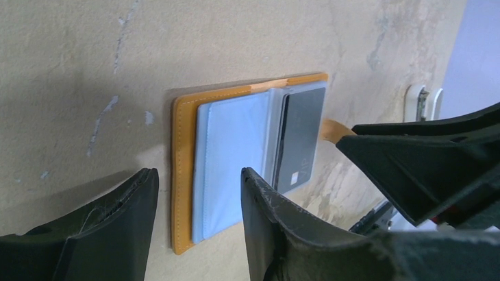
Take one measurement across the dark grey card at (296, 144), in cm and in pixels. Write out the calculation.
Real size ≈ 8.5 cm
Edge pixels: (290, 190), (305, 90)
Size in pixels = √((305 - 290)² + (190 - 90)²) = 101 px
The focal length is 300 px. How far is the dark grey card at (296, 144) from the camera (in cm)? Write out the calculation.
Depth = focal length · real size / size in pixels = 300 · 8.5 / 101 = 25.2 cm
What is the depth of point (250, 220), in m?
0.109
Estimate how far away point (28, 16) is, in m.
0.105
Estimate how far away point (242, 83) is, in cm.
18.9
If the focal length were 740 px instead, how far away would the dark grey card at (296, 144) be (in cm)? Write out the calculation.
Depth = focal length · real size / size in pixels = 740 · 8.5 / 101 = 62.3 cm
